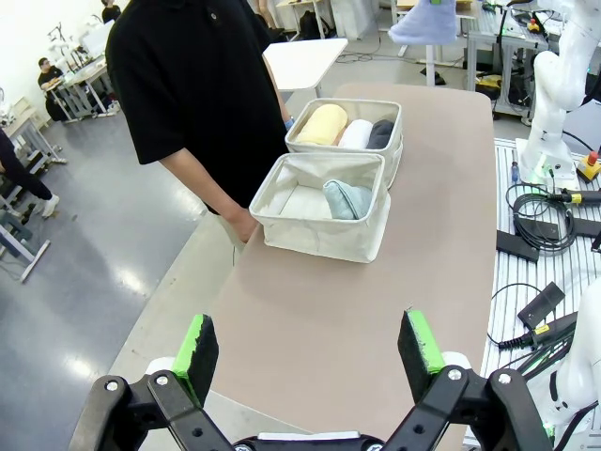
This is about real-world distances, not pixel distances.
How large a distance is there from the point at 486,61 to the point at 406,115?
101.68 inches

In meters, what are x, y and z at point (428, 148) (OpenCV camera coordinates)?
(0.363, -0.282, 0.945)

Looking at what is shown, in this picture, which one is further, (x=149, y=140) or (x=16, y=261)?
(x=16, y=261)

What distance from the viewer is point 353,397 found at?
58.5cm

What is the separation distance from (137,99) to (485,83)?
2.840 metres

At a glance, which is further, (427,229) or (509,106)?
(509,106)

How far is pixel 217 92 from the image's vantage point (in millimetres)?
716

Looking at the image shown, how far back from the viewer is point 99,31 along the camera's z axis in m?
3.632

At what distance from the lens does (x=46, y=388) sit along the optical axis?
1712mm

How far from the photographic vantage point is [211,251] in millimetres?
2152

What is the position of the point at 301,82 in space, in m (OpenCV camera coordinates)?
(-0.024, -0.734, 1.431)

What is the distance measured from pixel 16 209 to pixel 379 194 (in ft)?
16.058

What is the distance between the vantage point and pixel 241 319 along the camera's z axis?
0.732 meters

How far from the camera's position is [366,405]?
0.571m

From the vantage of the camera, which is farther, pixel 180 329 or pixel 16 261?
pixel 16 261

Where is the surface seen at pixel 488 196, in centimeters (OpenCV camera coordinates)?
(47.2, -12.1, 79.2)

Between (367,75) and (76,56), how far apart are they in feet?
15.127

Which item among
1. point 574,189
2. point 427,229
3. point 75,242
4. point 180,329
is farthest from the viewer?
point 75,242

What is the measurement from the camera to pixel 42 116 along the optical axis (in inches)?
169.21

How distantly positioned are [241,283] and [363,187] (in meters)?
0.384

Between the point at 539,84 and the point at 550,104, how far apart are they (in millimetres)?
79

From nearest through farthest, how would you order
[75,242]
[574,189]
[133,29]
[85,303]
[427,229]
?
[133,29], [427,229], [574,189], [85,303], [75,242]

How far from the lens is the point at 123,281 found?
215.7cm
